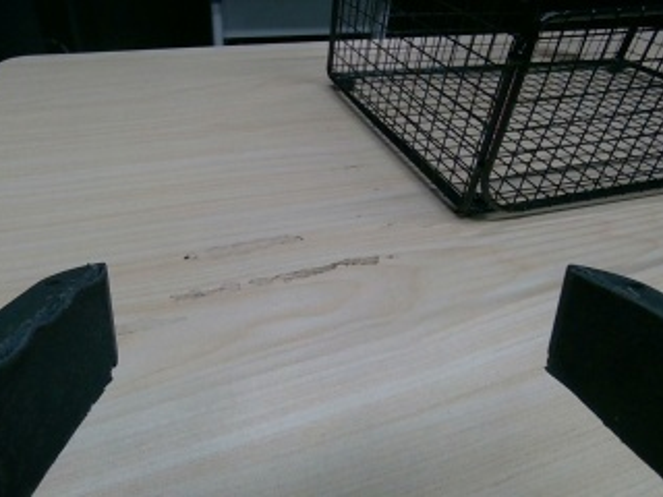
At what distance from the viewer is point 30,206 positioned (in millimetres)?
222

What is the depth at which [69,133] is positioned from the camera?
288 mm

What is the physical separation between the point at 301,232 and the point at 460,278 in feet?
0.255

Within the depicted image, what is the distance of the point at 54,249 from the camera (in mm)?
197

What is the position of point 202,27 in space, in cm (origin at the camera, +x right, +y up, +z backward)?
(-57.9, 98.6, -194.7)

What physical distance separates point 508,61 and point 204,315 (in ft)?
0.531

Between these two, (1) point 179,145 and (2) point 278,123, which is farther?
(2) point 278,123

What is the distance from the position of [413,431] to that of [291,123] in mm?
240

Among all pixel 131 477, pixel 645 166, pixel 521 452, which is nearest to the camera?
pixel 131 477

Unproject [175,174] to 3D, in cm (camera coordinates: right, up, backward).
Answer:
(-9.2, 4.3, -25.6)

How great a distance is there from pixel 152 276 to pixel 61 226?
64mm

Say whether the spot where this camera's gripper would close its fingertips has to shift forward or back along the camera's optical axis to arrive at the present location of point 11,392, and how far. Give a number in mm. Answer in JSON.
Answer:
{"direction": "back", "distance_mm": 61}

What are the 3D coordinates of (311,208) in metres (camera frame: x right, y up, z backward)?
(-0.011, 0.022, -0.241)

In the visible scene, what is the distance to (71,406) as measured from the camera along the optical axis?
0.065 meters

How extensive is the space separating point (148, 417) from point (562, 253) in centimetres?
20.0

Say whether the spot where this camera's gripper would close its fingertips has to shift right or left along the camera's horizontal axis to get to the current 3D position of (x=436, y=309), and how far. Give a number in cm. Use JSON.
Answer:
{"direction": "right", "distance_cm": 4.3}

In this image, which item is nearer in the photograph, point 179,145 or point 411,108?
point 179,145

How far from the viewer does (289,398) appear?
0.151 meters

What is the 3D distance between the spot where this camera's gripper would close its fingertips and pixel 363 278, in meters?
0.090

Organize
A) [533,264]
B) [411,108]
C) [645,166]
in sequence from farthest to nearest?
[411,108] → [645,166] → [533,264]

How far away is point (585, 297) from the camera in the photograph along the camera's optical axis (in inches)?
3.06

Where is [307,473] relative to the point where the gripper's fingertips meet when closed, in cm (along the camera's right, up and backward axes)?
(-0.7, -6.0, -1.9)

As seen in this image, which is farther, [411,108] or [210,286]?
[411,108]

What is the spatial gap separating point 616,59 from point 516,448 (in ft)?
1.573

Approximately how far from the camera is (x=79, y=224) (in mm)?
213

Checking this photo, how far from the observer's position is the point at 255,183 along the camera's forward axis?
0.257m

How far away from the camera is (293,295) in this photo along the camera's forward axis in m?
0.190
